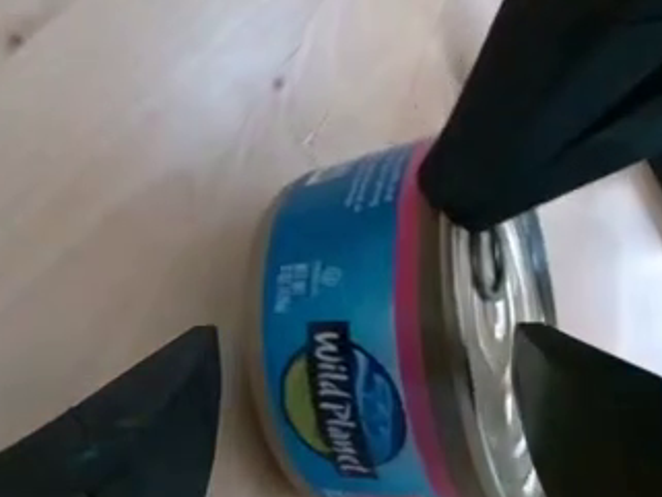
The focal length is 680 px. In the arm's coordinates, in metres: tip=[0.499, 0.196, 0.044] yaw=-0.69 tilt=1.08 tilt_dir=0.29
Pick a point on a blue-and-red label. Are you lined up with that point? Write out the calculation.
Blue-and-red label: at (345, 366)
Going straight down, the gripper lands at: (192, 406)
Offset right in the picture ≈ 0.007 m
Offset up in the picture ≈ 0.003 m
Picture right, in the arm's axes = (cos(yaw), sin(yaw)) = (cos(-0.69), sin(-0.69)) = (0.771, -0.637)
Picture up, in the arm's axes = (-sin(yaw), cos(yaw)) = (0.637, 0.771)
Move = offset right × picture right + offset up × picture up = 0.007 × (0.771, -0.637) + 0.003 × (0.637, 0.771) = (0.007, -0.002) m
Goal = tip + move = (0.499, 0.196) + (0.007, -0.002) = (0.506, 0.194) m
Length of the move = √(0.007² + (-0.002)²) = 0.007 m
Lined up (within 0.02 m)? 0.007 < 0.02, so yes
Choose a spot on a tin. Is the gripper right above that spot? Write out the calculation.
Tin: at (401, 293)
Going straight down, the gripper lands at: (192, 406)
Offset right in the picture ≈ 0.004 m
Offset up in the picture ≈ 0.012 m
Picture right, in the arm's axes = (cos(yaw), sin(yaw)) = (cos(-0.69), sin(-0.69)) = (0.771, -0.637)
Picture up, in the arm's axes = (-sin(yaw), cos(yaw)) = (0.637, 0.771)
Move = offset right × picture right + offset up × picture up = 0.004 × (0.771, -0.637) + 0.012 × (0.637, 0.771) = (0.011, 0.007) m
Goal = tip + move = (0.499, 0.196) + (0.011, 0.007) = (0.510, 0.203) m
Length of the move = √(0.011² + 0.007²) = 0.013 m
Lined up (within 0.02 m)? 0.013 < 0.02, so yes
